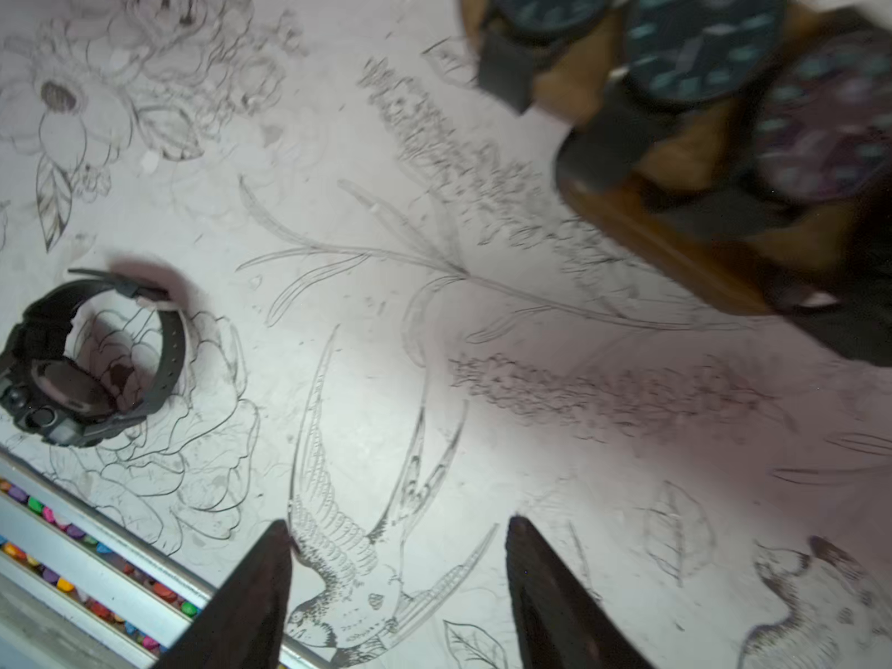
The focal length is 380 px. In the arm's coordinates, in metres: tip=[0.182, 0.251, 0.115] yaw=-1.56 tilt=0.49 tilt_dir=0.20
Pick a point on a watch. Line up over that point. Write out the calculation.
Watch: at (64, 388)
Where the gripper would land: (420, 433)
Gap right in the image ≈ -0.174 m
Gap up in the image ≈ 0.023 m
Image right, in the arm's axes = (cos(yaw), sin(yaw)) = (cos(-1.56), sin(-1.56)) = (0.011, -1.000)
Image up, in the arm's axes = (-sin(yaw), cos(yaw)) = (1.000, 0.011)
Move = gap right × image right + gap up × image up = -0.174 × (0.011, -1.000) + 0.023 × (1.000, 0.011) = (0.021, 0.174) m
Target = tip + move = (0.182, 0.251) + (0.021, 0.174) = (0.203, 0.425) m
Distance to move = √(0.021² + 0.174²) = 0.175 m
Already lined up (within 0.02 m)? 0.175 ≥ 0.02, so no
